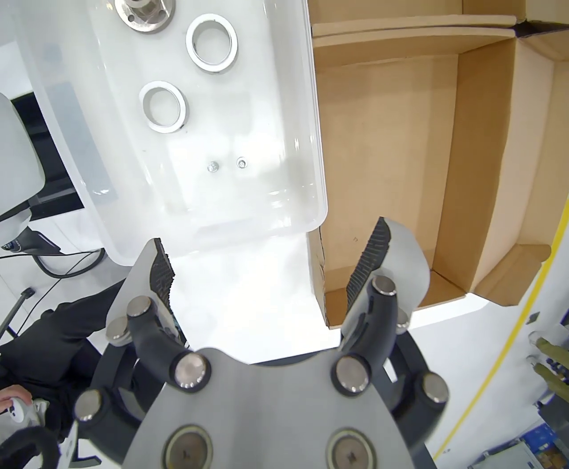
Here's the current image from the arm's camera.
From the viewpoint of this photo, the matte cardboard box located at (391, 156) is 26.8cm away.
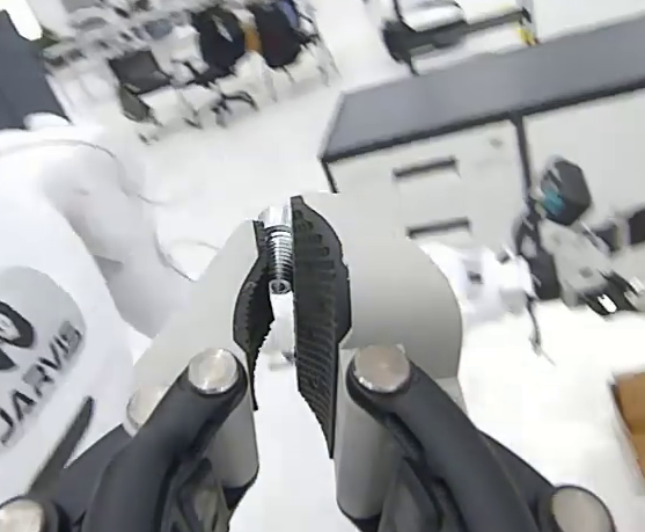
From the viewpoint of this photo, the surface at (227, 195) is 326.0cm away.
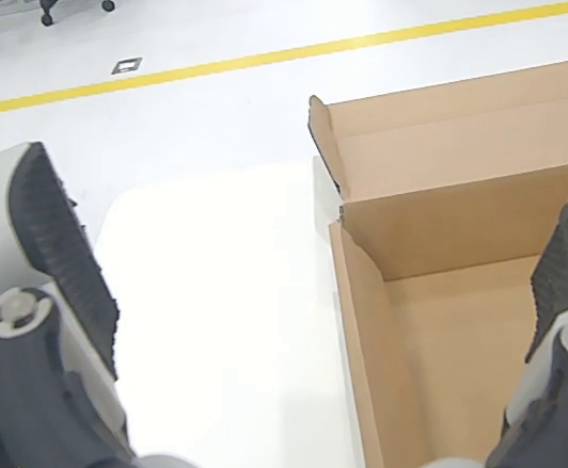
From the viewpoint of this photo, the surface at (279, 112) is 177.7cm away.
